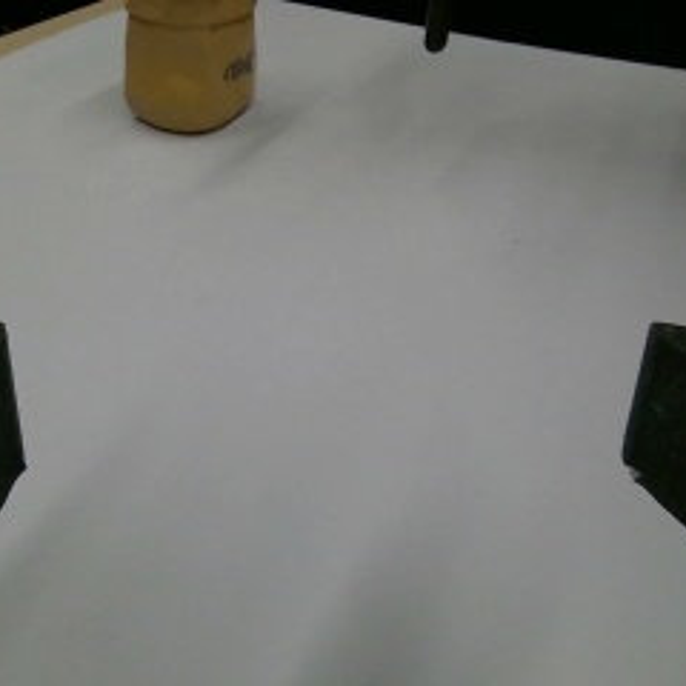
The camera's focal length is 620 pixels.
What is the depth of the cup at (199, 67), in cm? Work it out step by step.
True size ≈ 7.2 cm
Endpoints: (127, 67), (252, 67)
Size in pixels = 252 - 127 = 125 px
Distance = focal length * true size / size in pixels = 620 * 7.2 / 125 = 35.7 cm
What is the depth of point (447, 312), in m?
0.258
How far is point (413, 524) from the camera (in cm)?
18.6
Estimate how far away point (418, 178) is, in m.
0.337
